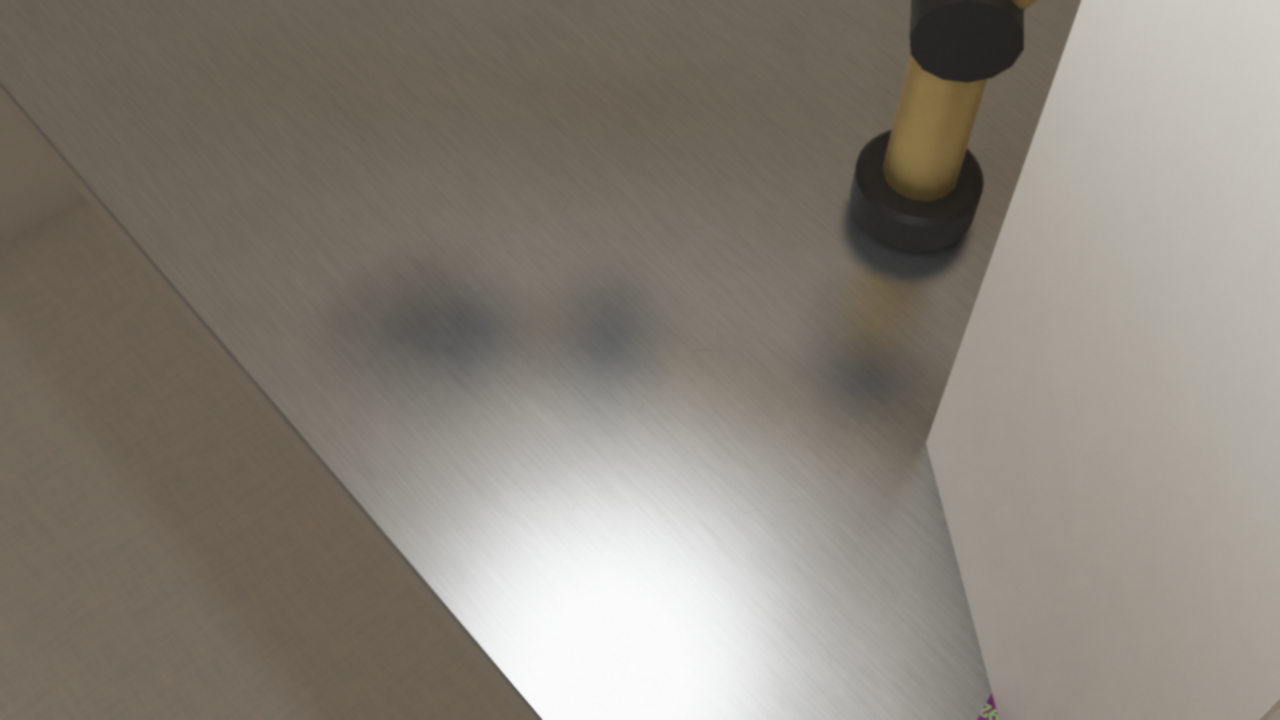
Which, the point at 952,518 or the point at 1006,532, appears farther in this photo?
the point at 952,518

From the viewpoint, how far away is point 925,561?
97.6 centimetres

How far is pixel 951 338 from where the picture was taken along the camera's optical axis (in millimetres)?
1064

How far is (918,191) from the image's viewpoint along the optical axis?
3.523ft

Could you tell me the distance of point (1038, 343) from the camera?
2.622 feet

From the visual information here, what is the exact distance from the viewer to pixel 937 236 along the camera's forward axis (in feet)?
3.56

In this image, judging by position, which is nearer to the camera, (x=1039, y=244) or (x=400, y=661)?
(x=1039, y=244)

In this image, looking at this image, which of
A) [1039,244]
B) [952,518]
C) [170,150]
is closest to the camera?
[1039,244]

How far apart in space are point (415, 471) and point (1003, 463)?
354mm

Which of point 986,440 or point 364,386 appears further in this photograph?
point 364,386

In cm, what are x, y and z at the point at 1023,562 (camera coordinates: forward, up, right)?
(85.4, -10.5, 20.0)

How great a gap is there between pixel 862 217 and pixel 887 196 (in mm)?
27

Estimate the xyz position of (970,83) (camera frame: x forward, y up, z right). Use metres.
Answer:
(0.989, 0.167, 0.199)

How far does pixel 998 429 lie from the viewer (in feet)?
2.87

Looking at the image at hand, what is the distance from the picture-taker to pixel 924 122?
1.02 m

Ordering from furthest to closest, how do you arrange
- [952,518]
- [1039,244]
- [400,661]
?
[400,661] > [952,518] > [1039,244]

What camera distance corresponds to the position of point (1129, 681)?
2.376ft

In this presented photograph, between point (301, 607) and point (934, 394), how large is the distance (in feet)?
3.65

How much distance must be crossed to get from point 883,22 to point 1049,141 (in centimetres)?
48.3

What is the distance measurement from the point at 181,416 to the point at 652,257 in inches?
45.77

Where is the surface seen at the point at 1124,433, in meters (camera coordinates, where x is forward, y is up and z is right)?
(0.703, -0.032, 0.208)

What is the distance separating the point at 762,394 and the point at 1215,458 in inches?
17.39

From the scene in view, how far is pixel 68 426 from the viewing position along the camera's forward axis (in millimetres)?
2071
